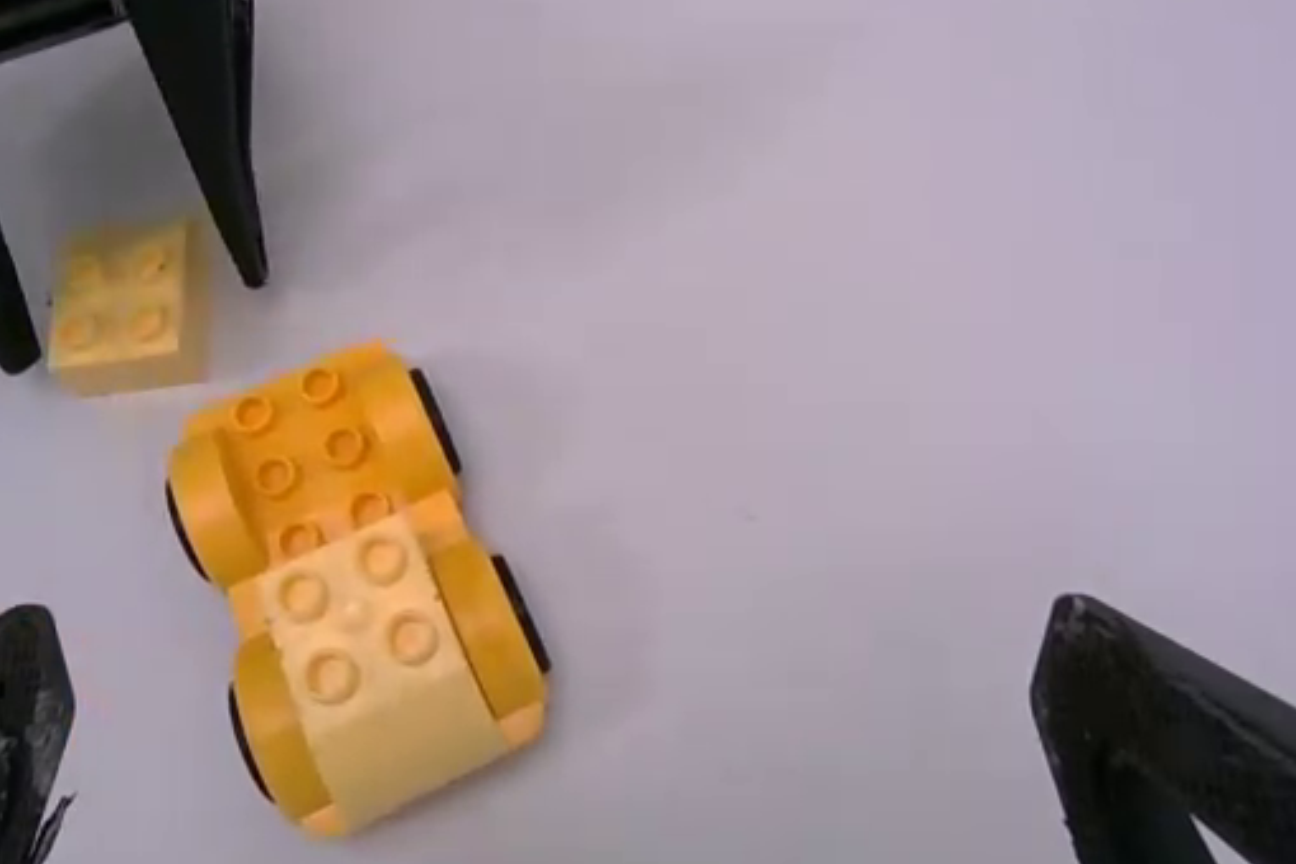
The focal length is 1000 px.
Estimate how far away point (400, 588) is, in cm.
18.9
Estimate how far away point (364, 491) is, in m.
0.214
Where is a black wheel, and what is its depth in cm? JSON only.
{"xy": [501, 567], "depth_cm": 20.8}
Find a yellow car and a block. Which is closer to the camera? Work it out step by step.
Yellow car: pixel (395, 664), depth: about 18.3 cm
Block: pixel (133, 288), depth: about 24.4 cm
Comparison: 18.3 < 24.4
Closer to the camera: yellow car
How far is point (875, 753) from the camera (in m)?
0.208
